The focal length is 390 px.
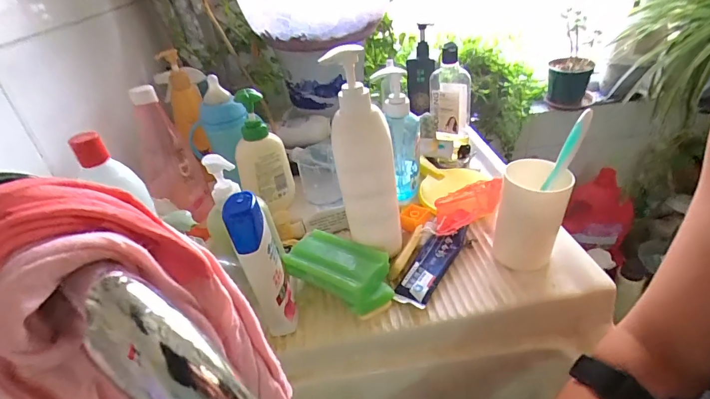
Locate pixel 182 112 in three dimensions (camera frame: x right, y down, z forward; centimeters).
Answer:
(-29.8, -15.0, 67.6)

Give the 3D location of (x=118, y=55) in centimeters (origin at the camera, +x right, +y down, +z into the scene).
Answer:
(-38.3, -23.3, 63.4)

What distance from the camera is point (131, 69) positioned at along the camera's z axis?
2.162 feet

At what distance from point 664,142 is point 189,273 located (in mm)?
1695

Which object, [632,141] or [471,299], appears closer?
[471,299]

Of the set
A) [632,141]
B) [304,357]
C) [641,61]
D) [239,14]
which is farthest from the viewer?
[632,141]

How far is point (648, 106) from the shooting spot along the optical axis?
134.4 centimetres

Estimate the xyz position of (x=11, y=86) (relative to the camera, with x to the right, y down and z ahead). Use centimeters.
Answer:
(-50.8, -16.8, 57.9)

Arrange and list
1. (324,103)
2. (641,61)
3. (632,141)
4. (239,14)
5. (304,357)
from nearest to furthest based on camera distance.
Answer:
1. (304,357)
2. (239,14)
3. (324,103)
4. (641,61)
5. (632,141)

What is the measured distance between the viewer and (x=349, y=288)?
43.0 centimetres

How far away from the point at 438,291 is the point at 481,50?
100.6 cm

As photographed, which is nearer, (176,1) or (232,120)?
(232,120)

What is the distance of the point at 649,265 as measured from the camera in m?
1.441

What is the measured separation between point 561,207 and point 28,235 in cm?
43.5

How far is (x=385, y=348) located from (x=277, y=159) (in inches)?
11.72

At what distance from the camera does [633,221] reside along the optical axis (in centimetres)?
149.8

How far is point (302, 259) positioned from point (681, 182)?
1.594 meters

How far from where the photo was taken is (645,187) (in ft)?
4.806

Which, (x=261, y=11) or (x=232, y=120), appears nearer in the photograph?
(x=232, y=120)

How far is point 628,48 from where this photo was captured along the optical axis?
1.223 meters

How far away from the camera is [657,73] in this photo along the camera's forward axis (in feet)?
4.010

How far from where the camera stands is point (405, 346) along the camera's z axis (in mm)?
433

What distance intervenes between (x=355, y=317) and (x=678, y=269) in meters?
0.289
